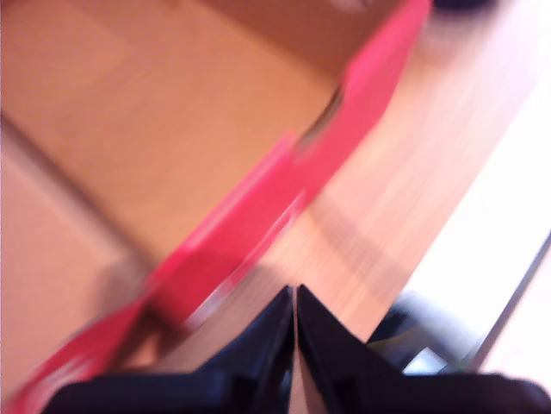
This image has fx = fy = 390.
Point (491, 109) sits 32.8cm from the camera.
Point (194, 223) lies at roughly 27.6cm from the camera.
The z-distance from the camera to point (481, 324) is 25.7cm.
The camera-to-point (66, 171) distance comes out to 29.4cm.
